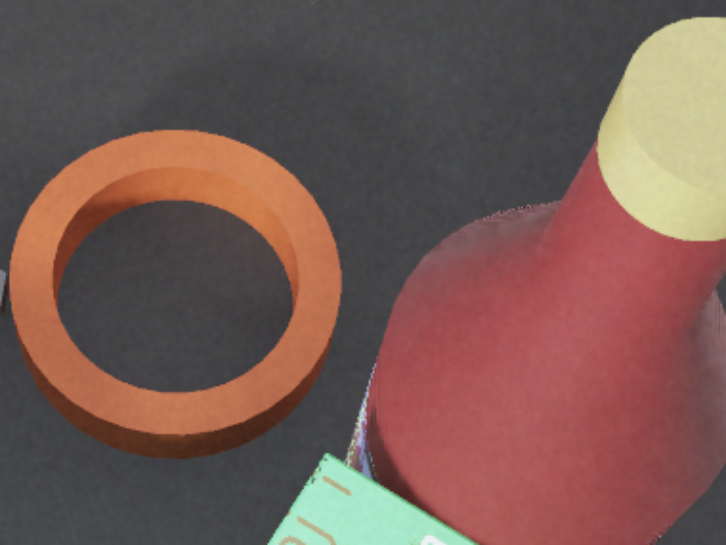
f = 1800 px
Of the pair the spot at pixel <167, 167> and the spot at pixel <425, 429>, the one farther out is the spot at pixel <167, 167>.
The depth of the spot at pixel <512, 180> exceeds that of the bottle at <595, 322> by 11 in.
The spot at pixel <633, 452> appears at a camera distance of 14 in.
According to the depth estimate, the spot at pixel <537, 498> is 14 in from the camera.
